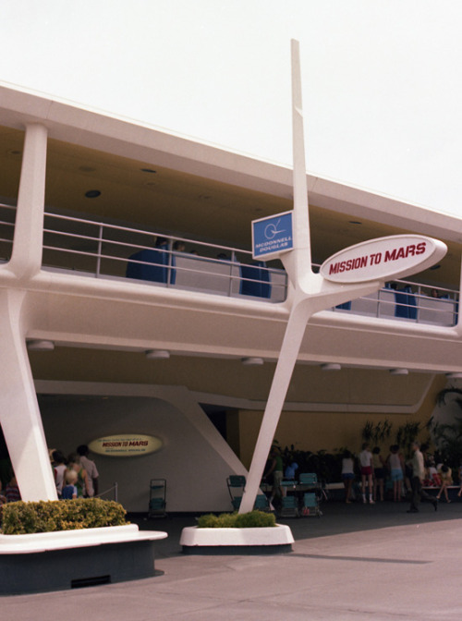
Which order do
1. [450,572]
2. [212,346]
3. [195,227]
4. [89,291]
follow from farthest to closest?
1. [195,227]
2. [212,346]
3. [89,291]
4. [450,572]

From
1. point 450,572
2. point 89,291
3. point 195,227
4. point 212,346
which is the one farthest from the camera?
point 195,227

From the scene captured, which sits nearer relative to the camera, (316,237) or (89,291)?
(89,291)

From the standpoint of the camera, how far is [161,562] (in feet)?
38.3

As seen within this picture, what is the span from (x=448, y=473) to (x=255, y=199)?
1059 cm

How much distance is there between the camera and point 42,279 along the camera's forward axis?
12180 mm

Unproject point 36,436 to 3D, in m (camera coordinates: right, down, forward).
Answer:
(-2.90, 1.88, 11.52)

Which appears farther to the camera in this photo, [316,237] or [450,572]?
[316,237]

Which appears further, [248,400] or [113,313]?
[248,400]

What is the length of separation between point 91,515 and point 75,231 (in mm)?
9791

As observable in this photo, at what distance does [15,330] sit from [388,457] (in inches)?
557

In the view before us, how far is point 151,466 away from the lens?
20.2 meters

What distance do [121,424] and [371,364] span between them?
6.57m

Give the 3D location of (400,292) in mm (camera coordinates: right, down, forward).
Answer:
(3972, -422, 18094)

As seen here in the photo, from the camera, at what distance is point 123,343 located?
14.2 metres

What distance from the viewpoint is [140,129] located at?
517 inches

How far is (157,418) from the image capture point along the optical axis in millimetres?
19984

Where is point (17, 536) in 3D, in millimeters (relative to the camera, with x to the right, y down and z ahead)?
(-2616, 2763, 9445)

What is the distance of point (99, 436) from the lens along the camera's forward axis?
786 inches

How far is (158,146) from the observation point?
13.4m

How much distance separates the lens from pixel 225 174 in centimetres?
1462

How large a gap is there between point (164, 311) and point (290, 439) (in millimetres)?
10789

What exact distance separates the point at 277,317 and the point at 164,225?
15.3 ft
